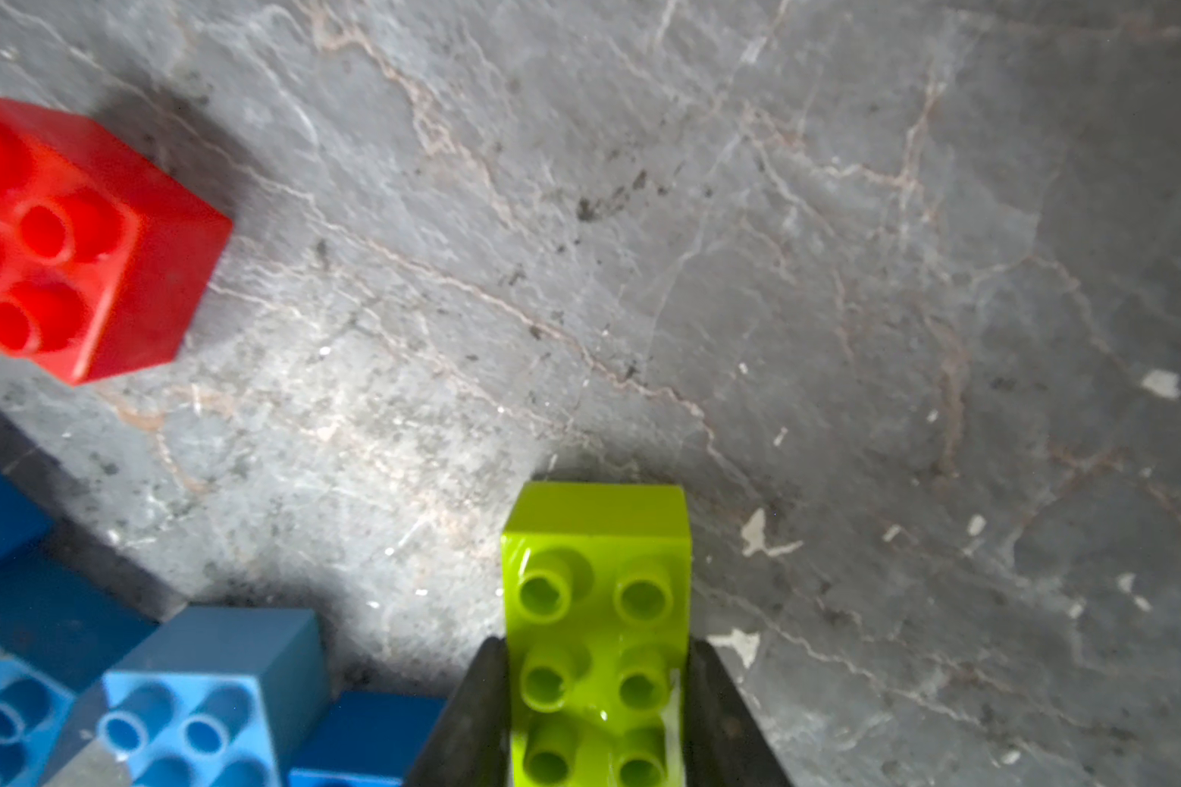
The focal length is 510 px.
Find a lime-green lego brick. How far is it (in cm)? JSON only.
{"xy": [594, 543], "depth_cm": 8.3}
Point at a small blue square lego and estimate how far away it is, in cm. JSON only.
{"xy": [220, 691], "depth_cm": 9.8}
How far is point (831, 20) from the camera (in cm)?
8.2
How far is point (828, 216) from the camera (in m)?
0.089
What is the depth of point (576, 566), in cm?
8.4
